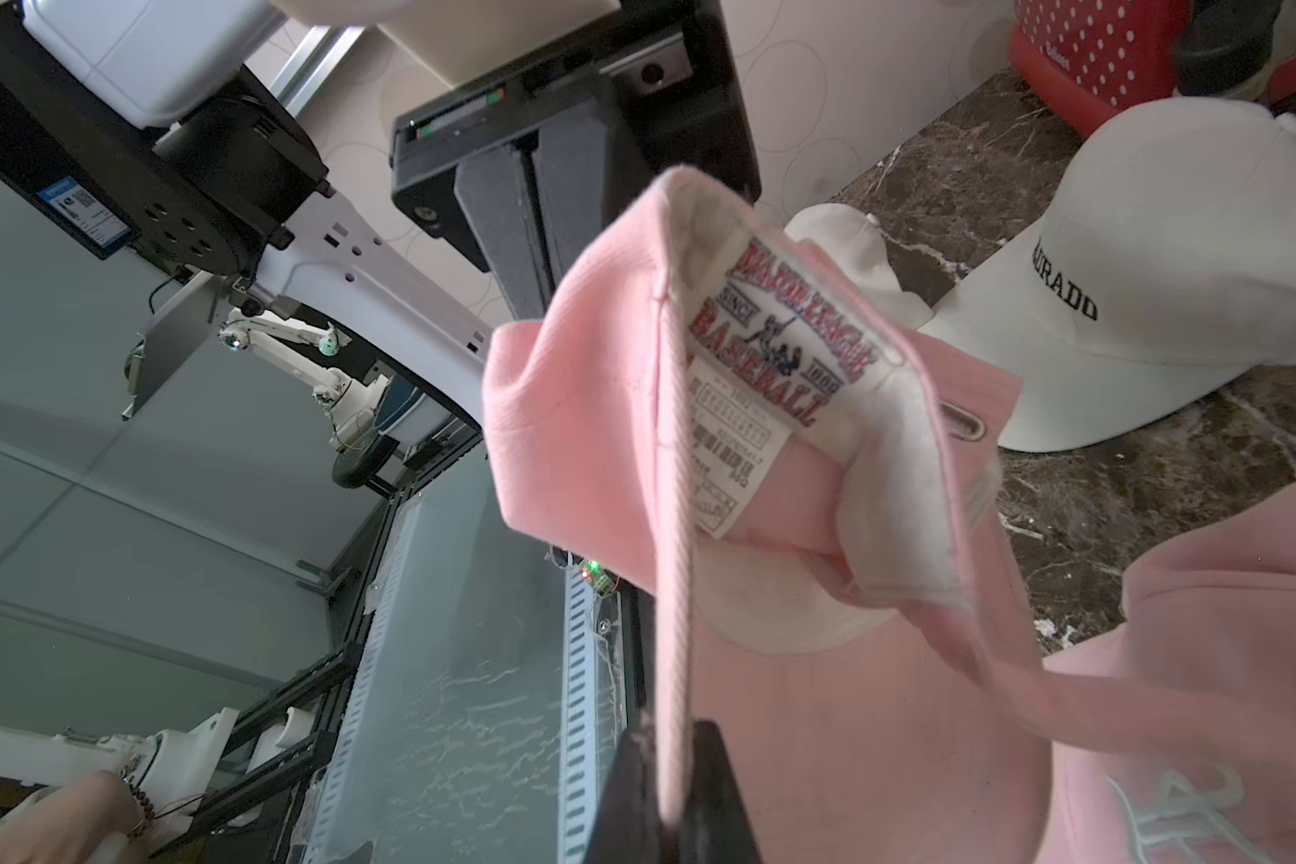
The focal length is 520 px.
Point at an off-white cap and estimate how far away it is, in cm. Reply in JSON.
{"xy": [1175, 278], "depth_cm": 24.4}
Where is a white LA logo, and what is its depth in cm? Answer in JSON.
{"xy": [1185, 804], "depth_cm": 16.3}
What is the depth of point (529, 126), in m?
0.130
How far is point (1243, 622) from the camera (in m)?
0.177
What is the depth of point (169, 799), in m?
0.703
